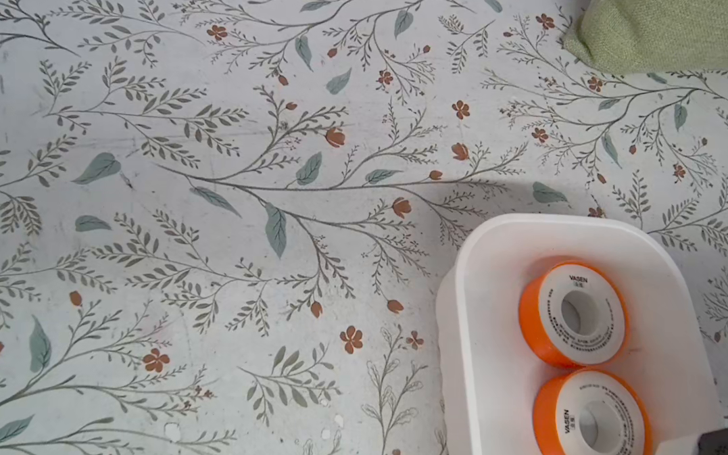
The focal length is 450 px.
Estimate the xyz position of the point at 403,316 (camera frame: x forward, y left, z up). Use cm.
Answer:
(31.8, -2.7, -6.0)

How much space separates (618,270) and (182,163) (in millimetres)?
320

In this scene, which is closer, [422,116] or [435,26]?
[422,116]

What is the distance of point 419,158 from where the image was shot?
1.204 feet

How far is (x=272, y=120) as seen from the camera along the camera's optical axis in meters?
0.352

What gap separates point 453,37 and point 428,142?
110mm

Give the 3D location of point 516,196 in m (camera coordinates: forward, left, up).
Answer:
(0.373, -0.122, 0.022)

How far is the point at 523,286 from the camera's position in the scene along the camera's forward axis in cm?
34.0

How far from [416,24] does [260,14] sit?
0.136m

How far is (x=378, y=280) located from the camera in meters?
0.324

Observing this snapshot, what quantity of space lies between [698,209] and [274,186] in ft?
1.204

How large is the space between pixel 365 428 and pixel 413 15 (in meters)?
0.330

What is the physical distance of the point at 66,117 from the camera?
319 mm

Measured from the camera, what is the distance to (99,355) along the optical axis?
0.269 m

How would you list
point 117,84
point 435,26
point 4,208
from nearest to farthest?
point 4,208 < point 117,84 < point 435,26

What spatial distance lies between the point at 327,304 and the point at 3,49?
28.9 centimetres

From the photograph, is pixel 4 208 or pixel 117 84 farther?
pixel 117 84

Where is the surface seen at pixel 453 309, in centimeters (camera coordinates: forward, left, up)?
(27.3, -5.3, -4.7)

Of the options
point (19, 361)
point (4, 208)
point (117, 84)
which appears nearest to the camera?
point (19, 361)

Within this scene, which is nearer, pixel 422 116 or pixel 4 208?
pixel 4 208

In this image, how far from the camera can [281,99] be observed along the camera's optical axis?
36.0 cm

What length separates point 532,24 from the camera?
448mm

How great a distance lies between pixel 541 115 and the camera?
0.410 m
